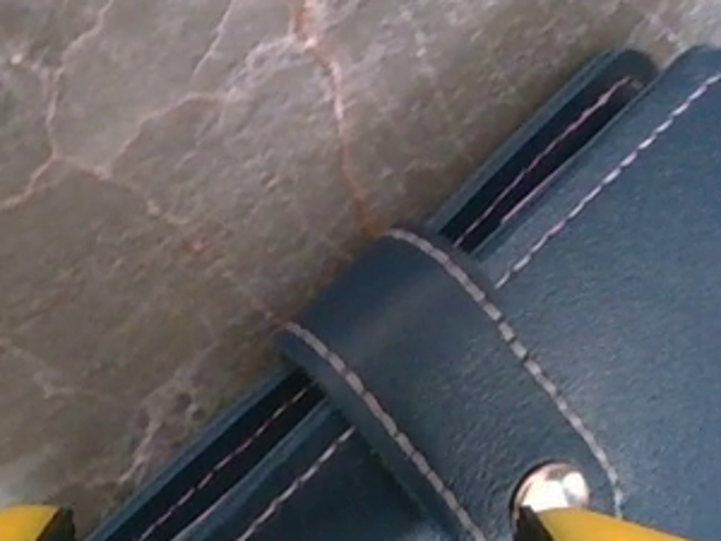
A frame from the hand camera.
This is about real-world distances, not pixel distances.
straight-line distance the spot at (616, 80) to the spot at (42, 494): 0.086 meters.
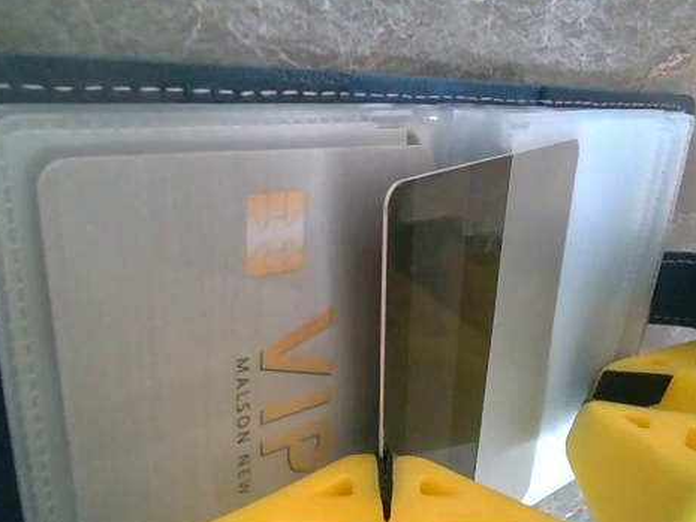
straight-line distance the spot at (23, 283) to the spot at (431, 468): 0.058 meters.
